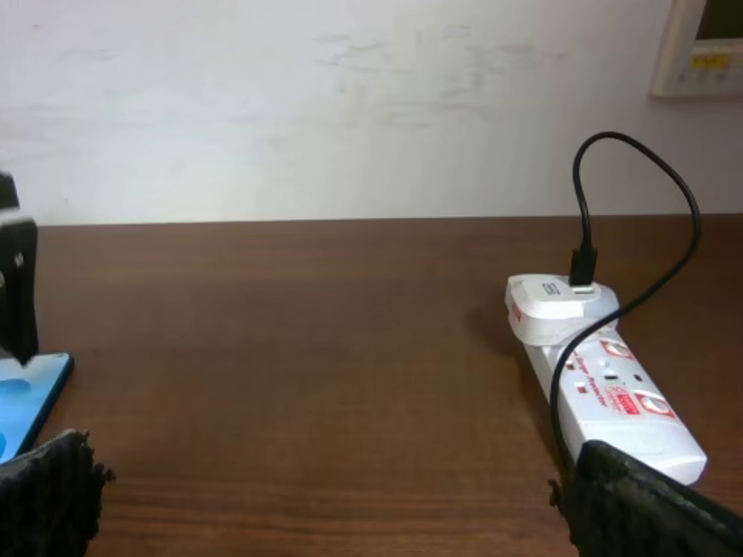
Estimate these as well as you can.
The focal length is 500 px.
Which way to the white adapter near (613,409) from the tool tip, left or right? From what I can see, right.
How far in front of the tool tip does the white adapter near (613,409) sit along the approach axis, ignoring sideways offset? 16.7 cm or so.
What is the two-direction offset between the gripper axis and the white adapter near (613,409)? Go 16.4 cm to the right and 12.4 cm down.
